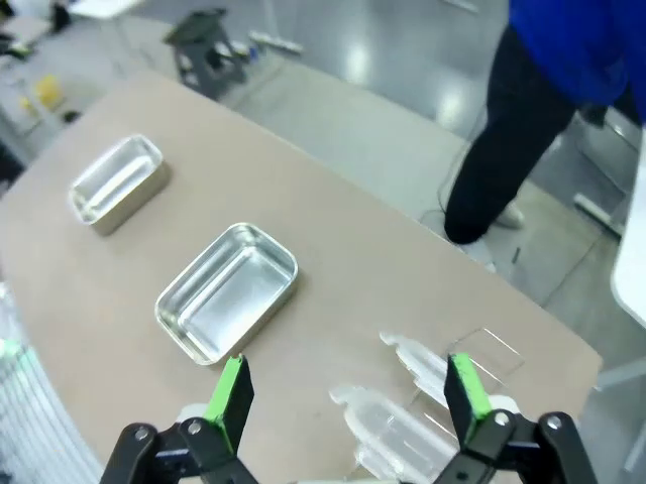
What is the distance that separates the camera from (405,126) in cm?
185.0

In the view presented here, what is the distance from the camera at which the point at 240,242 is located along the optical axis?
0.532 metres

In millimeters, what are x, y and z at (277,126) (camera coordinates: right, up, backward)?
(-251, 679, -1914)

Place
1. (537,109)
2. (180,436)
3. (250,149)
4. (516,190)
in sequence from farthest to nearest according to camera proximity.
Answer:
(516,190)
(537,109)
(250,149)
(180,436)

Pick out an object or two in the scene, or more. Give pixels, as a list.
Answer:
- lids (389, 428)

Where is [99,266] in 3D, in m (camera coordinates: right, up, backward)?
(-0.385, -0.027, -0.551)

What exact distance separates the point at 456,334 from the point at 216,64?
2244mm

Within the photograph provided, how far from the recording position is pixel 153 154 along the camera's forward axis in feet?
2.031

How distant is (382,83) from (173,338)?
2.024 m

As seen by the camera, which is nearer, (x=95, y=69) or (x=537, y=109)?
(x=537, y=109)

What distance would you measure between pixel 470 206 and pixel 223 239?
90.6 cm

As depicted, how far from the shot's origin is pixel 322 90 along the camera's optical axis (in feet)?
6.694

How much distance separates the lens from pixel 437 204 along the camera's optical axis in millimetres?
1601

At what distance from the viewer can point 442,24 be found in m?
2.266

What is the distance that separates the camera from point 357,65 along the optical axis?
212.9cm

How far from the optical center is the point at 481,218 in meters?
1.166

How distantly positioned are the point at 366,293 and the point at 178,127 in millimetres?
507

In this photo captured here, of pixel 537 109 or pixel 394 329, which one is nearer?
pixel 394 329
